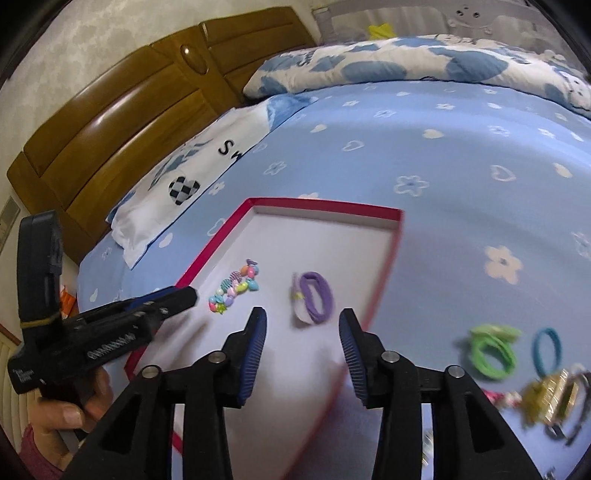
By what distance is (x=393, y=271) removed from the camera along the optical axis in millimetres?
193

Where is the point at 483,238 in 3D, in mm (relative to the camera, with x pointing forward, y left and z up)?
(170, -182, 4)

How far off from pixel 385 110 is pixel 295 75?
559 mm

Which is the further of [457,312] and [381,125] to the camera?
[381,125]

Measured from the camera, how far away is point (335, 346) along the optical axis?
16.7 centimetres

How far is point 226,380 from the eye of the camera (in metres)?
0.07

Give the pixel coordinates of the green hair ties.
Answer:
(492,351)

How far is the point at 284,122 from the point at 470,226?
0.56 metres

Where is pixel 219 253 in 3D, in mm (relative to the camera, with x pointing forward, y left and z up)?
(290, 100, -16)

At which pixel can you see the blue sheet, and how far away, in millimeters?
(445,147), 276 millimeters

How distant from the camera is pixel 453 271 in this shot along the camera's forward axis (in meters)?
0.17

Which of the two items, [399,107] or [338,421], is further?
[399,107]

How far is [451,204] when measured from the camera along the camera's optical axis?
0.21m

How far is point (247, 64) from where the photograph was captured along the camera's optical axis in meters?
0.86

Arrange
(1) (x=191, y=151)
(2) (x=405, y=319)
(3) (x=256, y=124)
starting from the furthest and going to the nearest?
(1) (x=191, y=151), (3) (x=256, y=124), (2) (x=405, y=319)

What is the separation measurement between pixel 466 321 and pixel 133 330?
0.23 metres

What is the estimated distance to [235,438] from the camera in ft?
0.43

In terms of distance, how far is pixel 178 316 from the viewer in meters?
0.25

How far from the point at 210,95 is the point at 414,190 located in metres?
0.93

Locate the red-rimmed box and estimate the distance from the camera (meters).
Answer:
(325, 205), 0.258 meters
